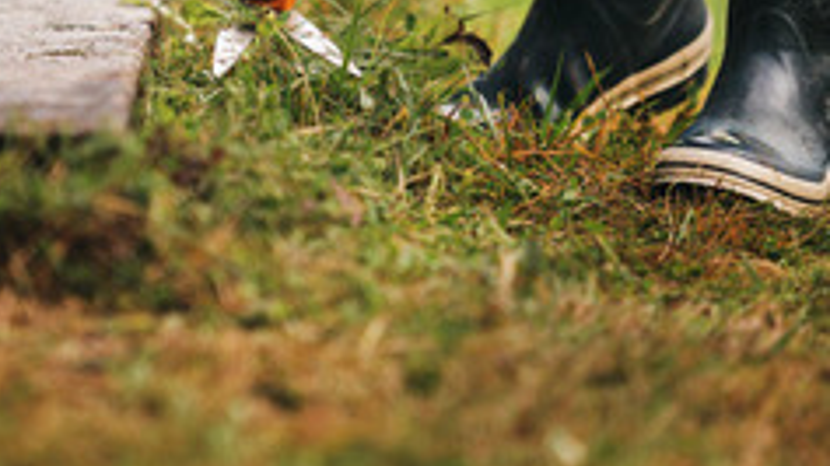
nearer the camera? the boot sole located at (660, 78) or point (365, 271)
Point (365, 271), by the look of it.
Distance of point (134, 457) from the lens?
The camera is 1.43m from point (134, 457).
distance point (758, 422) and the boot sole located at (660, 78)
It's about 0.57m.
